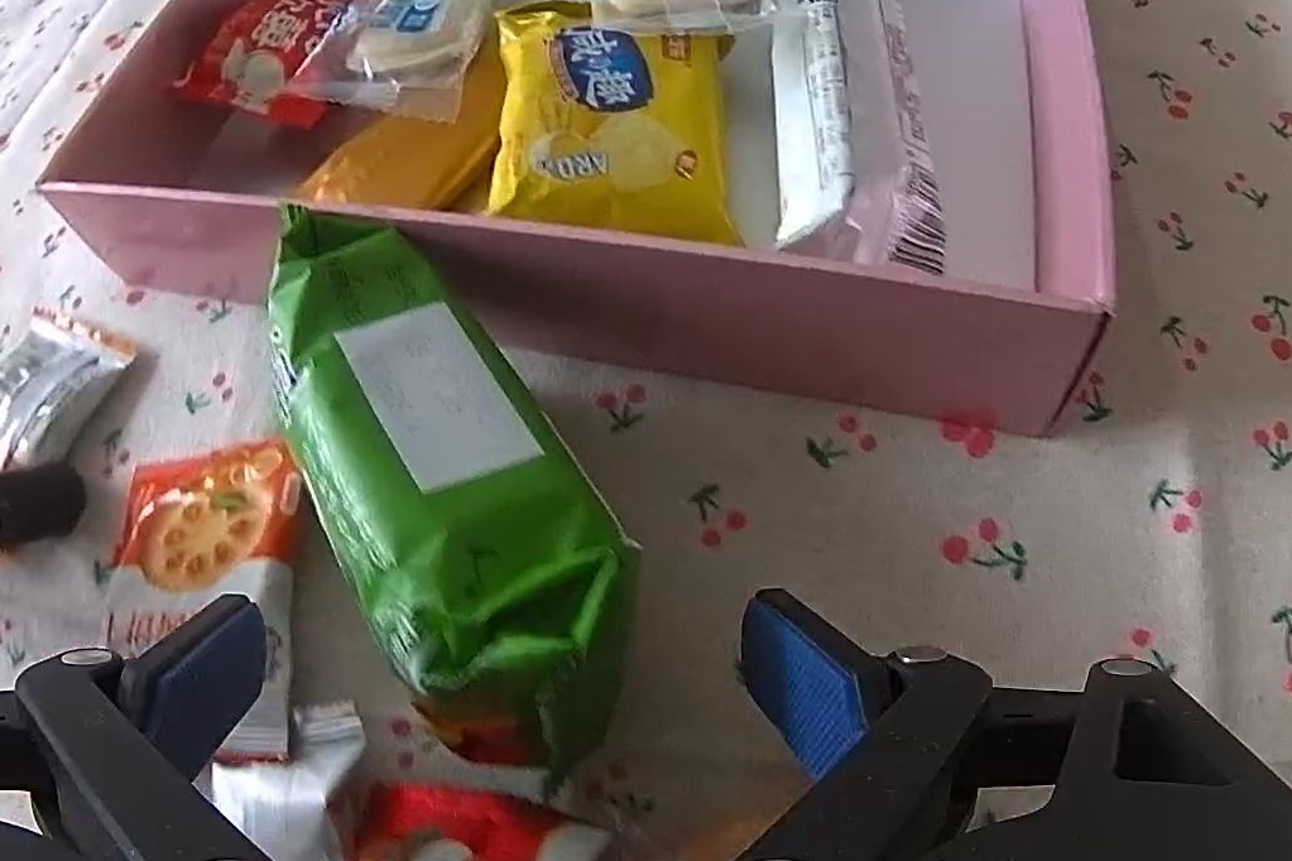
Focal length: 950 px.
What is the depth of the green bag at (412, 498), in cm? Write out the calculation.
Physical size ≈ 3.6 cm
Endpoints: (334, 550), (542, 413)
Size in the image = √((542 − 334)² + (550 − 413)²) = 249 px
Depth = focal length × physical size / size in the image = 950 × 3.6 / 249 = 13.7 cm
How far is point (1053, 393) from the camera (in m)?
0.16
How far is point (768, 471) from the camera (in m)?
0.19
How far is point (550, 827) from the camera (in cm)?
15.0
